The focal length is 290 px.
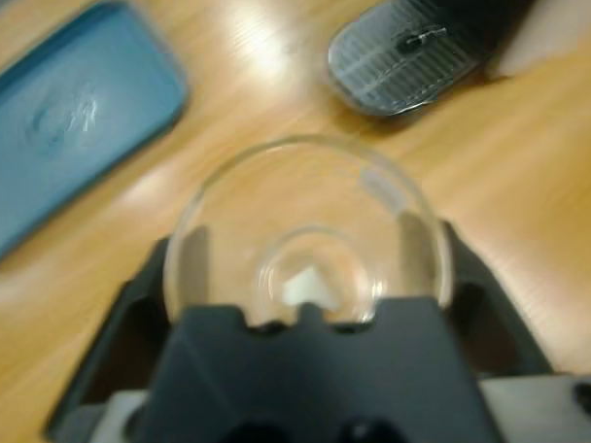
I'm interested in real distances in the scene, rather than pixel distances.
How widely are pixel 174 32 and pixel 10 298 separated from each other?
0.256 meters

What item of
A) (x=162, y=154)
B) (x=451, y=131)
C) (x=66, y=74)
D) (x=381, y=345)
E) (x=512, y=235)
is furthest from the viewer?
(x=66, y=74)

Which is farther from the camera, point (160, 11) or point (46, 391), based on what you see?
point (160, 11)

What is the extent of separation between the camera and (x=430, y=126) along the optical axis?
8.07 inches

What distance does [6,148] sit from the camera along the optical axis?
0.260m

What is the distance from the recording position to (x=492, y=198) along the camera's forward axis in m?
0.183

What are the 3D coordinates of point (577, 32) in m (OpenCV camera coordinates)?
(0.199, -0.134, 0.197)

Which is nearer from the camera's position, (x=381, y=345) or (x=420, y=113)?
(x=381, y=345)

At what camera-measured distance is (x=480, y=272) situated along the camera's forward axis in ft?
0.266

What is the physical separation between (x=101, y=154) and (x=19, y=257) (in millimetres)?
102

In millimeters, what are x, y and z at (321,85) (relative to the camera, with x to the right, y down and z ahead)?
(20, -104, 229)

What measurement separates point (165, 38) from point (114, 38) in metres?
0.052

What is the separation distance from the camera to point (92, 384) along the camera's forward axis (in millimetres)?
61

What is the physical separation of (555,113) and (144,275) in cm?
26.2

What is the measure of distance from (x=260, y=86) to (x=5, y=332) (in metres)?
0.268

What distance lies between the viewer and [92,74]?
0.881ft

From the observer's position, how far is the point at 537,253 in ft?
0.553

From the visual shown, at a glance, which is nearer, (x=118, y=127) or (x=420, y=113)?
(x=420, y=113)

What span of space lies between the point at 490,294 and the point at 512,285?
0.121m

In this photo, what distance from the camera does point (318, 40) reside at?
0.242m

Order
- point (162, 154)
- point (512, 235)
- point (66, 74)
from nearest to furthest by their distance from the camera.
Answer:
1. point (512, 235)
2. point (162, 154)
3. point (66, 74)

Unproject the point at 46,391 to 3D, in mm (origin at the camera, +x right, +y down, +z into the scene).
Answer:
(-171, 116, 190)

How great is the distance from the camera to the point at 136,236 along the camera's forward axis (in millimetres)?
215
